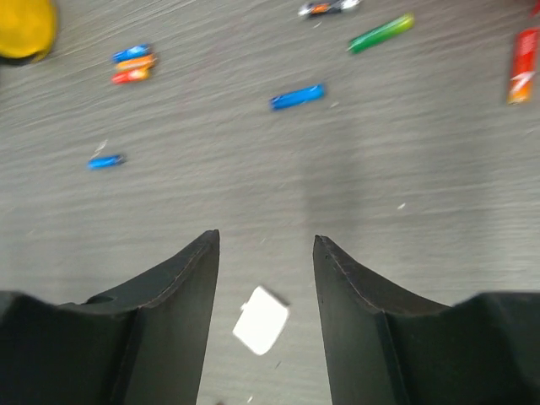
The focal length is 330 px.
What forward advance puts the fingertips level with the orange battery at [520, 93]?
Answer:
9.5 centimetres
Looking at the image, how far left or right of the fingertips is the orange battery at [520, 93]?
Answer:
15.2 centimetres to the right
